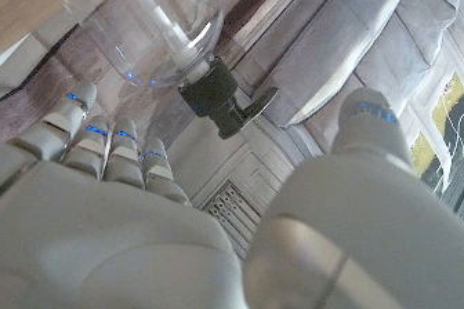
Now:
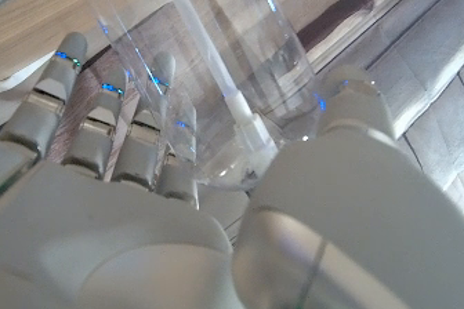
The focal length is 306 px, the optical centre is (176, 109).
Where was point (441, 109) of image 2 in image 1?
[384, 45]
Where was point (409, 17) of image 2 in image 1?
out of view
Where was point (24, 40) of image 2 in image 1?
out of view
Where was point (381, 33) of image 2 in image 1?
out of view
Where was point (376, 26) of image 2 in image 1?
out of view
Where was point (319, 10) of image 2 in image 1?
out of view
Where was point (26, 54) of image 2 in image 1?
out of view
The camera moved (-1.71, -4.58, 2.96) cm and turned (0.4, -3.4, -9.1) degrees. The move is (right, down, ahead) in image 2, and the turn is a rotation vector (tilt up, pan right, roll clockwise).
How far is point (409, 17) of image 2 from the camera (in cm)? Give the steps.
In image 1: out of view, so can't triangulate
Depth ≈ 57.4 cm
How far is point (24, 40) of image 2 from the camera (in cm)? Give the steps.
In image 1: out of view, so can't triangulate
Depth ≈ 32.2 cm
